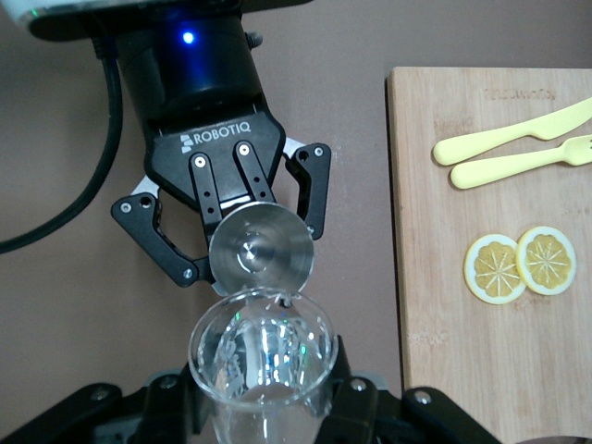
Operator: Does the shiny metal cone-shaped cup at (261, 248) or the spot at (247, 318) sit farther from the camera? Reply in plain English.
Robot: Seen from the camera, of the shiny metal cone-shaped cup at (261, 248) and the spot at (247, 318) the further one is the shiny metal cone-shaped cup at (261, 248).
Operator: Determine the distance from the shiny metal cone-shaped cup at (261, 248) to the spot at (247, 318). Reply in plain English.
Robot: The segment joining the shiny metal cone-shaped cup at (261, 248) and the spot at (247, 318) has a length of 0.034 metres.
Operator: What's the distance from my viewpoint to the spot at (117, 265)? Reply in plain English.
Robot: As far as I can tell, the spot at (117, 265) is 0.298 metres from the camera.
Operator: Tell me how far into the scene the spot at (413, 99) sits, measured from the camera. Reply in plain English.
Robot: Looking through the camera, the spot at (413, 99) is about 0.312 metres away.
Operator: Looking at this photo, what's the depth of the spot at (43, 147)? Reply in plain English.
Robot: The spot at (43, 147) is at a depth of 0.301 metres.
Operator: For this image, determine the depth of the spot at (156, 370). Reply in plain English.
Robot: The spot at (156, 370) lies at roughly 0.293 metres from the camera.
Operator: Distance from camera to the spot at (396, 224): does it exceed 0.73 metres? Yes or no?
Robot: No
